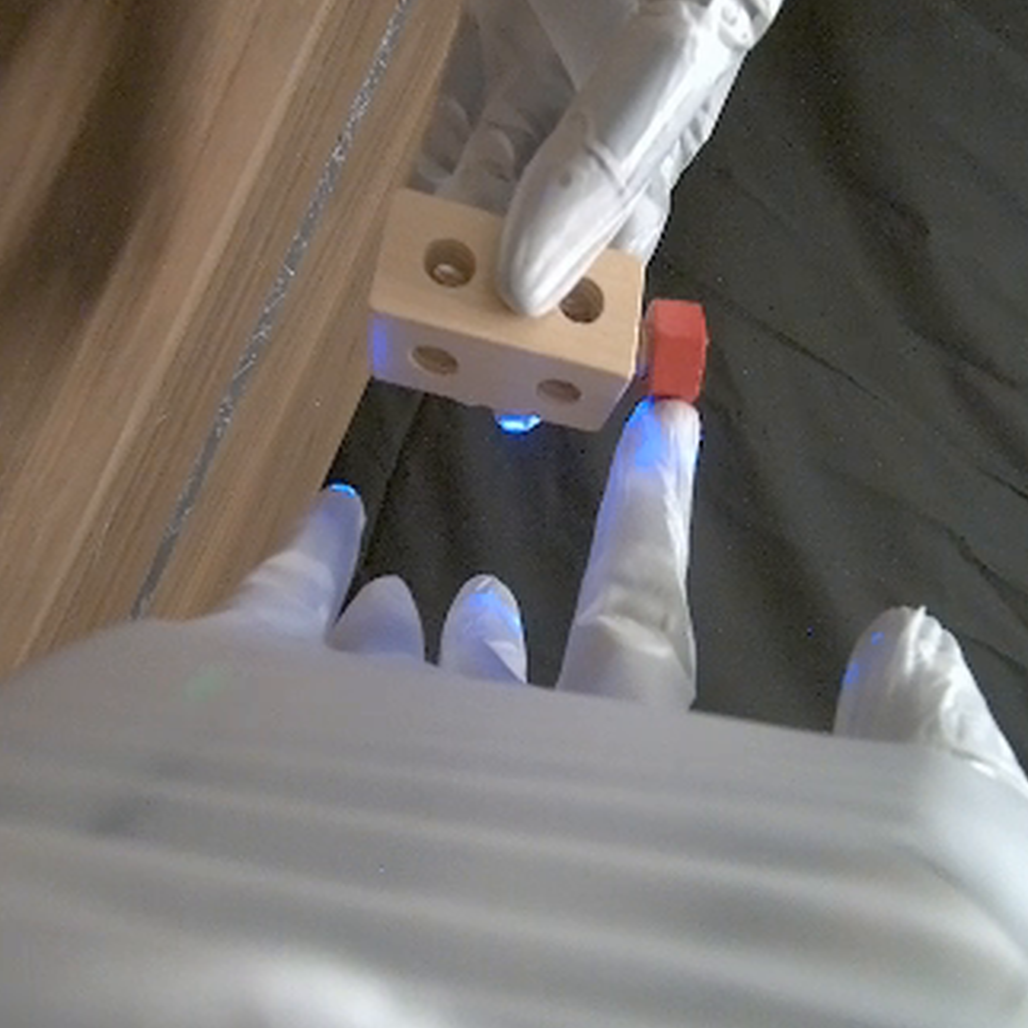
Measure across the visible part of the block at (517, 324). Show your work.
Real size: about 5.2 cm
Opposite edges: (375, 282), (638, 361)
Apparent size = sqrt((638 - 375)^2 + (361 - 282)^2) = 275 px
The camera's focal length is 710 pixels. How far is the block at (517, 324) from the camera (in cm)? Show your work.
Distance = focal length * real size / apparent size = 710 * 5.2 / 275 = 13.4 cm
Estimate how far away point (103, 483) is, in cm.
30.6
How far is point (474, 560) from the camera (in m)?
0.658
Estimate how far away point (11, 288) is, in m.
0.218
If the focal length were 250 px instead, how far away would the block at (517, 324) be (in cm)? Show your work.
Distance = focal length * real size / apparent size = 250 * 5.2 / 275 = 4.7 cm
